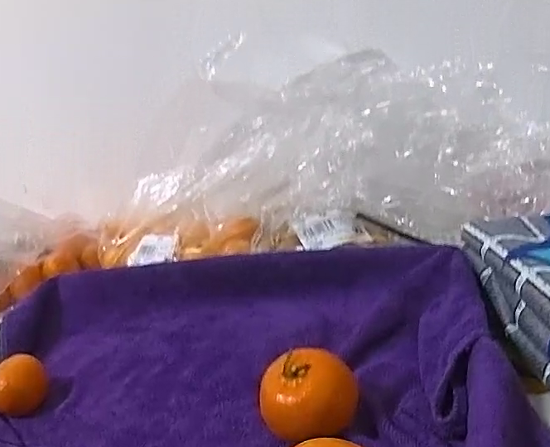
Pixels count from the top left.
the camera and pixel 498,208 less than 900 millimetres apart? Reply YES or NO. YES
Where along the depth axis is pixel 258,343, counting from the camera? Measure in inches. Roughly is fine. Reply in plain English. The camera is separated from pixel 258,343 by 12 inches.
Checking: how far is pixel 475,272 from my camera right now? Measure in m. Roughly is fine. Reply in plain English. Along the camera's viewing axis, pixel 475,272 is 0.30 metres out.
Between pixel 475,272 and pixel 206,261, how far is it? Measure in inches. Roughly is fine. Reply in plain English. The distance from pixel 206,261 to pixel 475,272 is 7 inches.
